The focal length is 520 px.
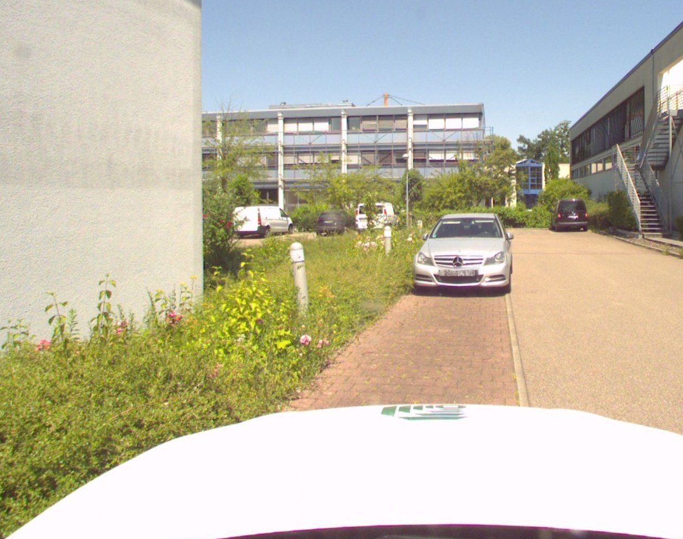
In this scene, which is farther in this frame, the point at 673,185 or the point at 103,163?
the point at 673,185

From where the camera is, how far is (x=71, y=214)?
331 inches

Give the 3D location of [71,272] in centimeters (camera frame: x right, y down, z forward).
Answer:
(-391, -1, 852)

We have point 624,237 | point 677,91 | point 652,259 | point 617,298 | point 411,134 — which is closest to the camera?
point 617,298

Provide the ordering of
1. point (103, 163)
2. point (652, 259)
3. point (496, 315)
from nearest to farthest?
point (496, 315)
point (103, 163)
point (652, 259)

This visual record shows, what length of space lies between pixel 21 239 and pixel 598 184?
133ft

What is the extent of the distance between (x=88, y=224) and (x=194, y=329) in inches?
175

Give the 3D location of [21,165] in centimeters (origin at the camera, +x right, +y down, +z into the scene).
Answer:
(-418, -143, 757)

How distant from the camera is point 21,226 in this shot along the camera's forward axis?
7663mm

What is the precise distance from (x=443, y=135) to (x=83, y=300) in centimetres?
3936

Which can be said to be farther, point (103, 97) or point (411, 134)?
point (411, 134)

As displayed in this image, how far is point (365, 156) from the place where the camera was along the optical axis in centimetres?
4632

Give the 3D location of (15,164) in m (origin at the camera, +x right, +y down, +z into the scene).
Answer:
(-4.21, -1.41, 7.49)

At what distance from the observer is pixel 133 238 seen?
962 centimetres

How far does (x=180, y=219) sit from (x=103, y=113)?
8.44 feet

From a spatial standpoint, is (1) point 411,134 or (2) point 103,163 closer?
(2) point 103,163

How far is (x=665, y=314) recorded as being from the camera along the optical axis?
22.9 feet

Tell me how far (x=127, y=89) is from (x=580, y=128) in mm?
47045

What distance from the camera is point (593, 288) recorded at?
368 inches

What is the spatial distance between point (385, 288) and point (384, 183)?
31.8 m

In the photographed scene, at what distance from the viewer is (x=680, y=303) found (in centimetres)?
769

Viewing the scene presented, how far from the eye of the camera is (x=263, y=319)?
525 centimetres

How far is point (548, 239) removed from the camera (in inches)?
925
